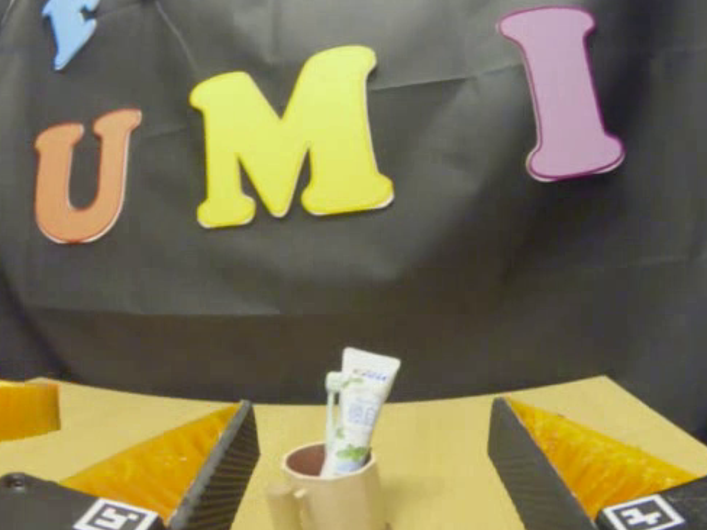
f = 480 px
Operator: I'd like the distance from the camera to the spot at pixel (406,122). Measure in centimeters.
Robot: Maybe 70.1 cm.
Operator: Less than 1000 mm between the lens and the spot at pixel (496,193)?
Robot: yes
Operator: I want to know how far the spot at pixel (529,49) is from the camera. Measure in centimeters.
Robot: The spot at pixel (529,49) sits about 58.5 cm away.
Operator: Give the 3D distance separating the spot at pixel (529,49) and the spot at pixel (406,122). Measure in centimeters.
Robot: Somewhere around 23.6 cm.
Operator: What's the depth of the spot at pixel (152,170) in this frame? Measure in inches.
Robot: I'd say 33.5 in.
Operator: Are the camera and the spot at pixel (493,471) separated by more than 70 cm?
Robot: no
